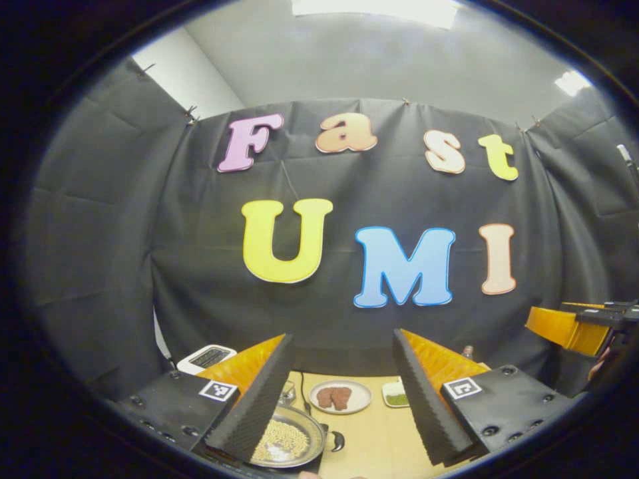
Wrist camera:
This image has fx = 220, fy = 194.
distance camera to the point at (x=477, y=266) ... 25.8 in.
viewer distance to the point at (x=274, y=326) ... 29.9 in.
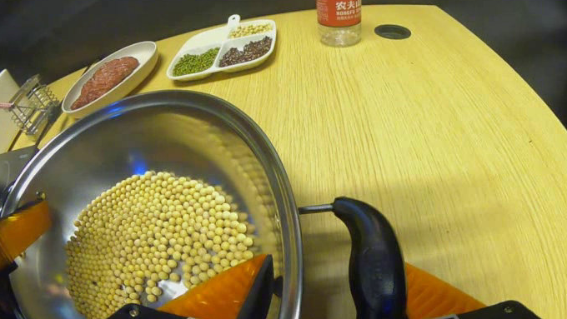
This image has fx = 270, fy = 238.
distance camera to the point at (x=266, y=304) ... 4.1 in.
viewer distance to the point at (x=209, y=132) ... 7.4 in.
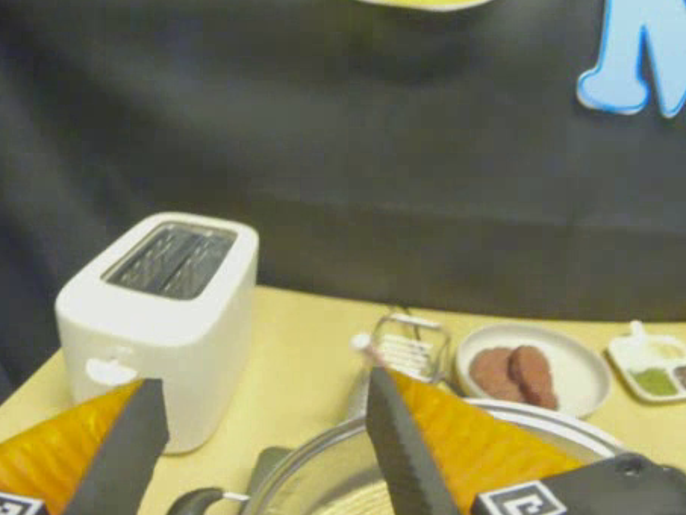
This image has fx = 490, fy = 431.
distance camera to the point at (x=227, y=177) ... 25.5 in.
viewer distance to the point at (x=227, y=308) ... 15.7 in.
